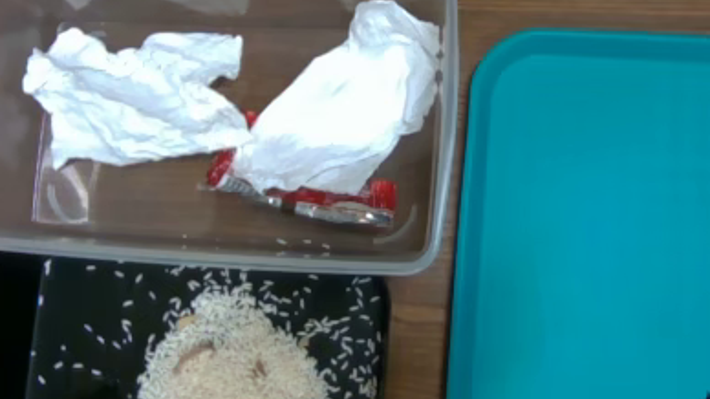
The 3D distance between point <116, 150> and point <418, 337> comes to 25 centimetres.
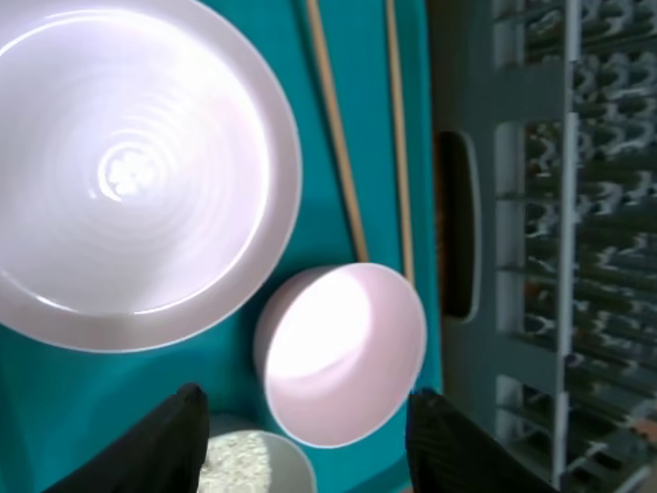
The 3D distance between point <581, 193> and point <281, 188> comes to 32 centimetres.
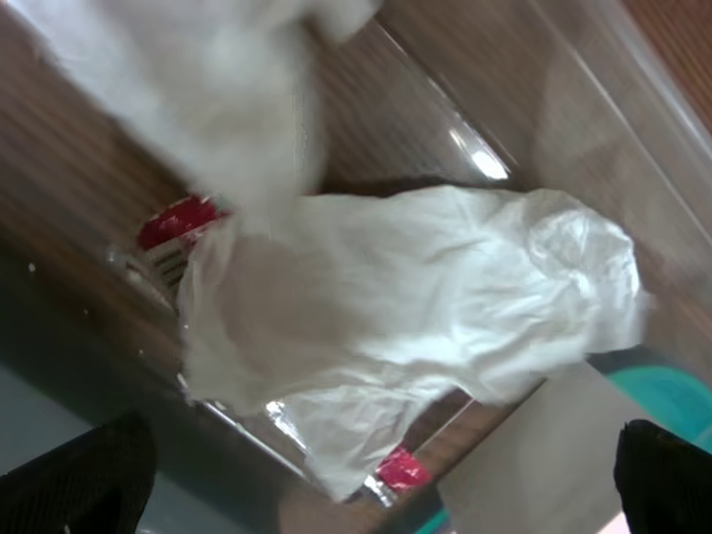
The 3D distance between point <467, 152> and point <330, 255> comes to 7 centimetres.
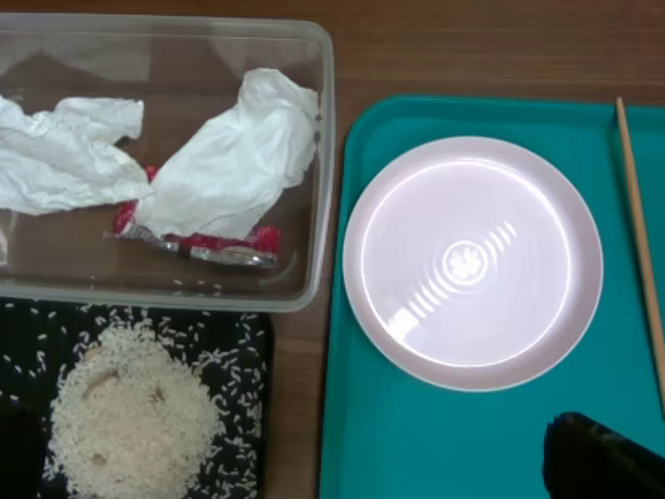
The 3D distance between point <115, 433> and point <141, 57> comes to 29 centimetres.
